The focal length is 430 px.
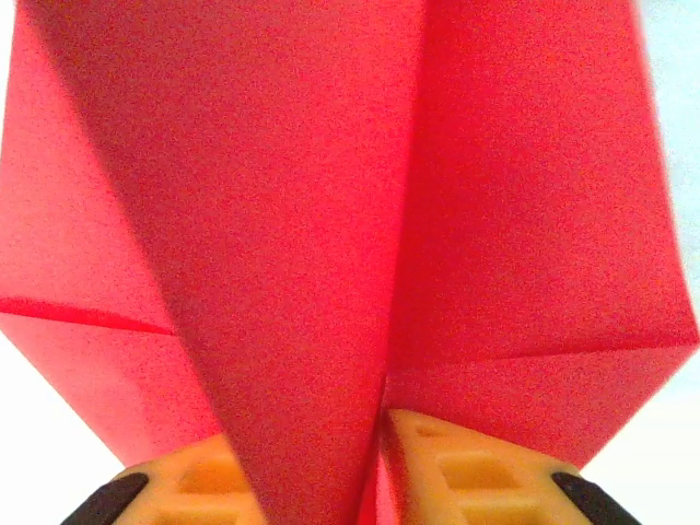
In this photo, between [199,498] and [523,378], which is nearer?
[199,498]

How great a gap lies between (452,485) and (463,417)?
17 mm

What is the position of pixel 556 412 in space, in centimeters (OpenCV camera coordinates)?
(4.3, 3.0, 8.9)

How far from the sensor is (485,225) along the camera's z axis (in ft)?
0.273

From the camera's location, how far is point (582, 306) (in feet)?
0.287

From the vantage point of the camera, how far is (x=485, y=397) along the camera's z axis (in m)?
0.086

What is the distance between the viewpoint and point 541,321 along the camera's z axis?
0.086m

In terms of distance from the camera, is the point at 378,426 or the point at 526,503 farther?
the point at 378,426

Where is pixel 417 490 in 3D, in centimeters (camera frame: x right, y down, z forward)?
(1.0, 3.3, 6.3)

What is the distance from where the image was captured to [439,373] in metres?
0.086

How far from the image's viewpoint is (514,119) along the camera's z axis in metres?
0.081

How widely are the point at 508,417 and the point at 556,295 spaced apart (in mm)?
27

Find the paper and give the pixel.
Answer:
(328, 219)

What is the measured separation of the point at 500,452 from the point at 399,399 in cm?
2.3

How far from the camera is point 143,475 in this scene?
6.4cm

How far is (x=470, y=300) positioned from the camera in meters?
0.085

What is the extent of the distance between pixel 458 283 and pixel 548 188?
2.5 cm
